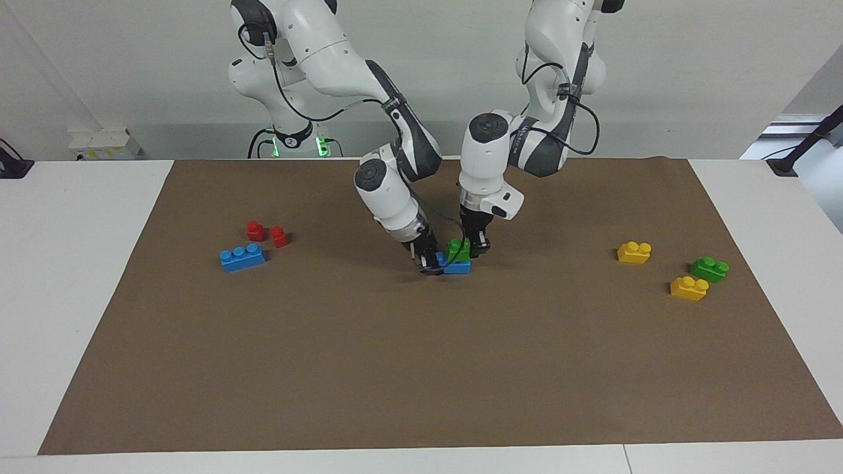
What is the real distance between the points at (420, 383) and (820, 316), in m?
0.974
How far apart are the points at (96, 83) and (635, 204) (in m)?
2.100
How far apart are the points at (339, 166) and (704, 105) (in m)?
1.774
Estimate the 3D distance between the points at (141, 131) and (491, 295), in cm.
182.6
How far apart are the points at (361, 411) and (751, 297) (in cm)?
96.9
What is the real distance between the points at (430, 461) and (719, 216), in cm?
102.3
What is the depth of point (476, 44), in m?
1.614
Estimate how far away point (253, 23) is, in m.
0.774
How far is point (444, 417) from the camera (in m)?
0.816
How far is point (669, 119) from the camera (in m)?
1.956
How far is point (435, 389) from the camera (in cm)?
84.8
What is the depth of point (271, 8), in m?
0.766
